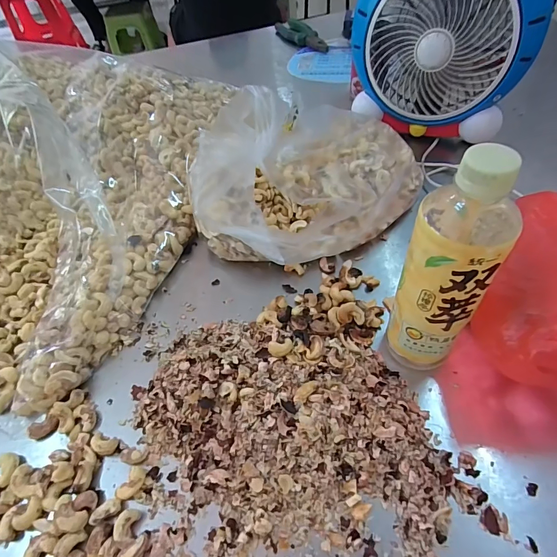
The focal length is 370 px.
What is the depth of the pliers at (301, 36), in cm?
86.8
